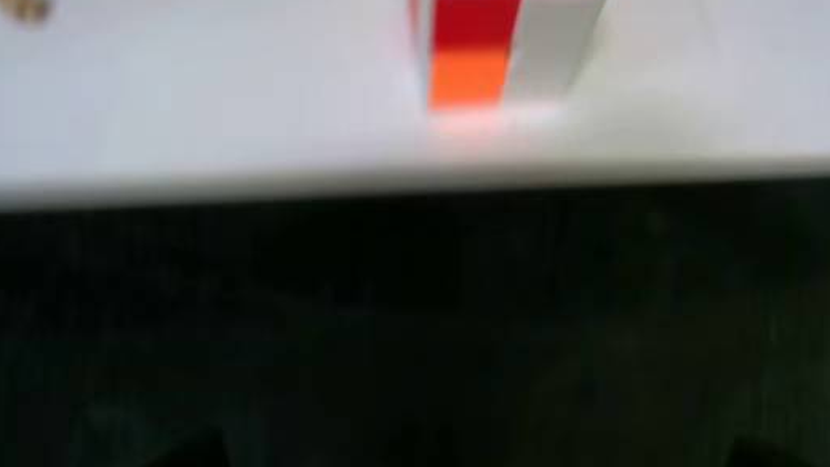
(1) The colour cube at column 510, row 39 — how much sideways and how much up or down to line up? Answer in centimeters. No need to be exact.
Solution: 1 right / 6 up
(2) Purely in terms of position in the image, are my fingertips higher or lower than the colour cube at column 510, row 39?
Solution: lower
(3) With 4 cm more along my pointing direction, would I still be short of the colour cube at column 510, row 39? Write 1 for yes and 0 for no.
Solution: 1
